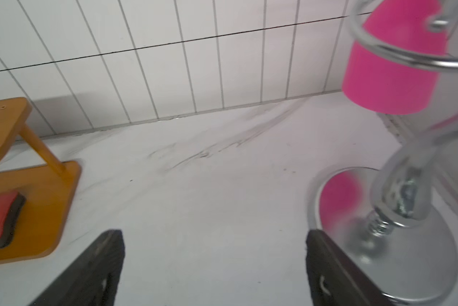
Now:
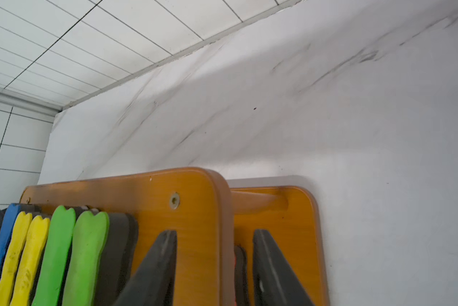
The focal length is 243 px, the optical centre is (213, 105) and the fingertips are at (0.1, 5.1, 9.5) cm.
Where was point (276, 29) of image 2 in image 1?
[155, 131]
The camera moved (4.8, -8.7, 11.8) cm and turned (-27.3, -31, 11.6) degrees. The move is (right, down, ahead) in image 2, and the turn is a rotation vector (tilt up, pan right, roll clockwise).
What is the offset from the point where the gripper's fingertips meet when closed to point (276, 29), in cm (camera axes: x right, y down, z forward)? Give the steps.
Same point in image 1: (155, 131)
Lens distortion: small, but non-square pixels can throw off triangulation
Depth by eye ~ 30.8 cm
Right of the camera ~ 8.1 cm
Down from the camera ~ -8.9 cm
From the fingertips = (right, down, depth) - fingertips = (8.1, -8.9, 30.8) - (0.1, 5.1, 9.5) = (8.0, -14.0, 21.3) cm
If I closed now, would that point be between the fingertips? no
